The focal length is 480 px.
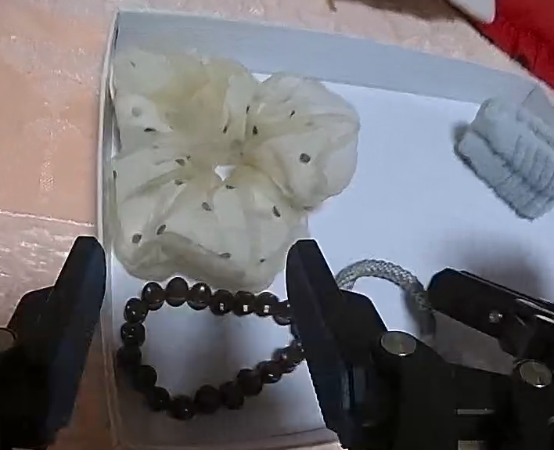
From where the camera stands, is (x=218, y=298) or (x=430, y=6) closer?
(x=218, y=298)

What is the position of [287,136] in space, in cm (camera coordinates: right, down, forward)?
(0.5, -3.7, 20.0)

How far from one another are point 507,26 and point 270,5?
0.278 m

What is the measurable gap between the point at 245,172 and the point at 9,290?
10.6 cm

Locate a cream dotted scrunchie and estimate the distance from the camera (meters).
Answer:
(232,167), 0.197 meters

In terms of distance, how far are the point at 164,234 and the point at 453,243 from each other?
166 mm

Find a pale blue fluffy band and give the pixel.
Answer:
(517, 167)

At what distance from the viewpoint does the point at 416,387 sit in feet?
0.252

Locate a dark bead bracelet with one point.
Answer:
(200, 354)

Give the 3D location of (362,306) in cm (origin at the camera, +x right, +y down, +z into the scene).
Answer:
(1.8, 1.8, 10.1)

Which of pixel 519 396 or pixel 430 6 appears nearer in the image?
pixel 519 396

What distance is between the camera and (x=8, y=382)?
0.072m

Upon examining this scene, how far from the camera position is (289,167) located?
0.641 ft

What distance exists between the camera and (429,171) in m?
0.286

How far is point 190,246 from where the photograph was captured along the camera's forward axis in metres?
0.174

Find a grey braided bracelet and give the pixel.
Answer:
[389,274]

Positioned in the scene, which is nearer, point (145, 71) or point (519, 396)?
point (519, 396)

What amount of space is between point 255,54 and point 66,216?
0.147 meters

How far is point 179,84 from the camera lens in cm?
21.1

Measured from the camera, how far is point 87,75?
234 millimetres

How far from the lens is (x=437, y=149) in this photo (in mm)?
300
